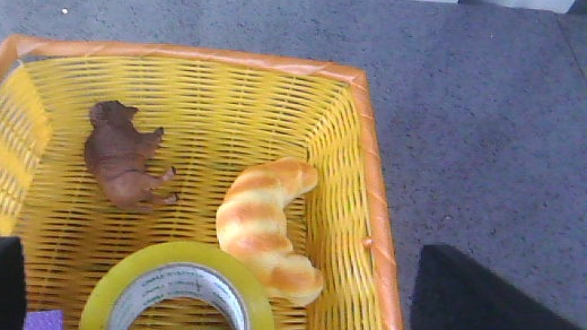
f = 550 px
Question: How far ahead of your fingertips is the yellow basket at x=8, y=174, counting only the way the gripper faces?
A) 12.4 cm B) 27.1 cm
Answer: B

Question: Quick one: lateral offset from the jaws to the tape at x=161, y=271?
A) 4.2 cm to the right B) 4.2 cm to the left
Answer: B

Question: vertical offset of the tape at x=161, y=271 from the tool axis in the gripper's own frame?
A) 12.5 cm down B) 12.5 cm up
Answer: A

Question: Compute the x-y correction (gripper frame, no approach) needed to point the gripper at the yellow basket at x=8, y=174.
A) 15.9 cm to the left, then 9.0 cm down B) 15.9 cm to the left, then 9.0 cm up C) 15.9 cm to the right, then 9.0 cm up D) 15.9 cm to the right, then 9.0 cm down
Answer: A

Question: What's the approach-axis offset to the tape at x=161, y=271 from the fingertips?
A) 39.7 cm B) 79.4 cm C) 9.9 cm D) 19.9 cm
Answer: D

